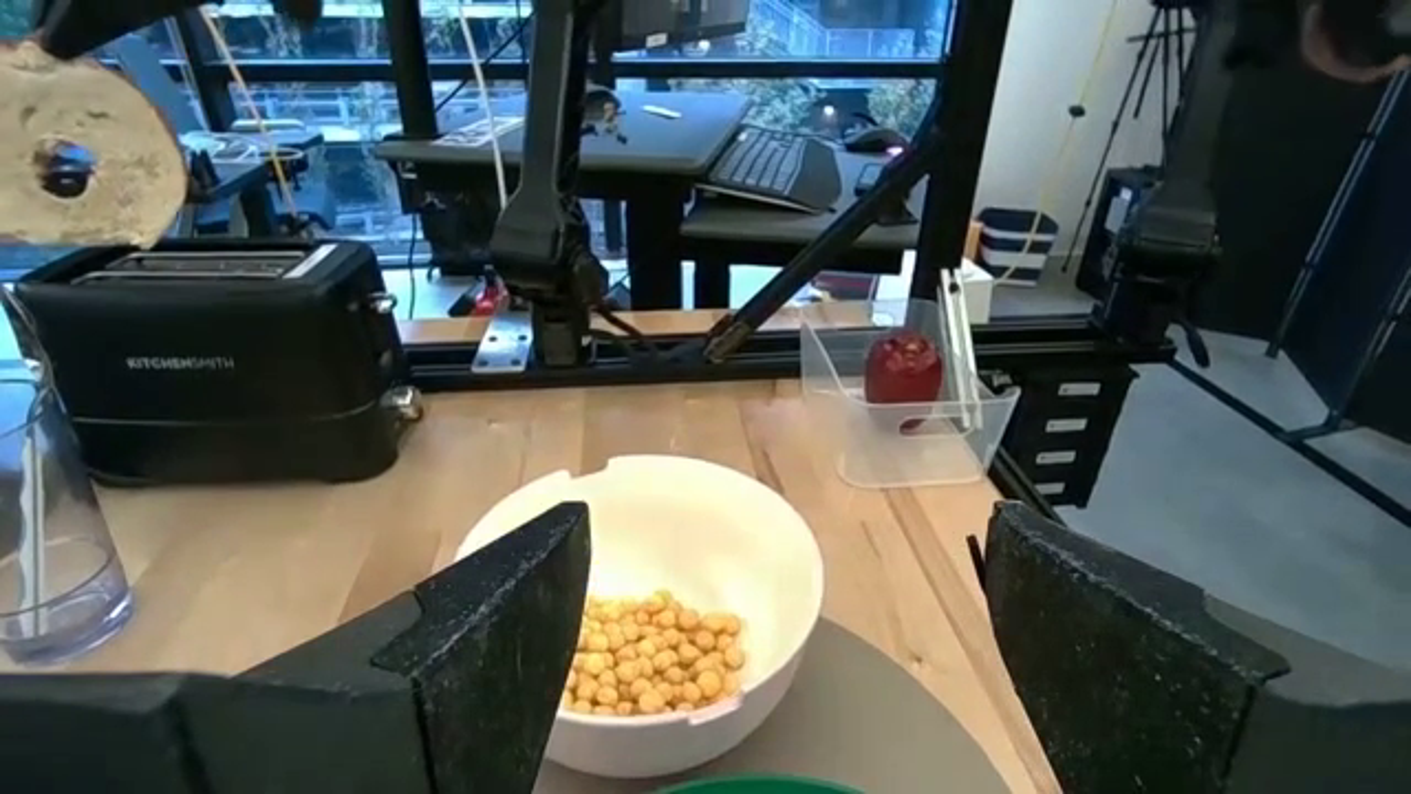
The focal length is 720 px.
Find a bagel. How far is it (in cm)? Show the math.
Pixel: (76, 106)
Edges: (93, 62), (93, 243)
Size in pixels = 243 - 62 = 181 px
Actual size ≈ 8.8 cm
Distance = focal length · actual size / size in pixels = 720 · 8.8 / 181 = 35.0 cm
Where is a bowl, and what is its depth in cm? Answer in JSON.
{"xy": [702, 537], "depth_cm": 42.7}
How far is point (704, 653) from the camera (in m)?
0.388
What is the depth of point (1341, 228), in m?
2.472
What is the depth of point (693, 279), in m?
1.010
